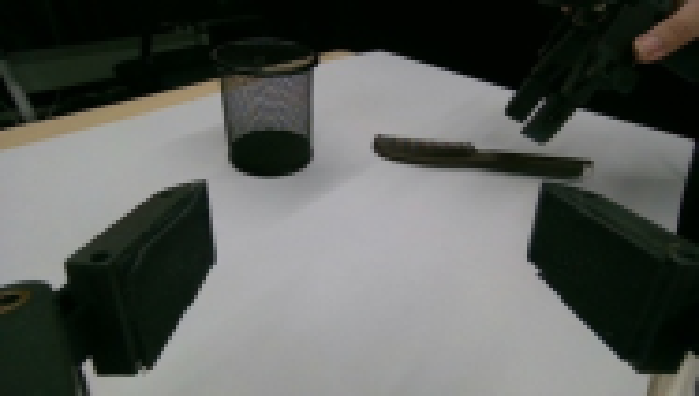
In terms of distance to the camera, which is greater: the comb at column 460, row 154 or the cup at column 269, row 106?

The comb.

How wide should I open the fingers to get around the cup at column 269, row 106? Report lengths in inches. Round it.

Around 3in.

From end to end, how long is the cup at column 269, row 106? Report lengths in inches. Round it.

Around 5in.

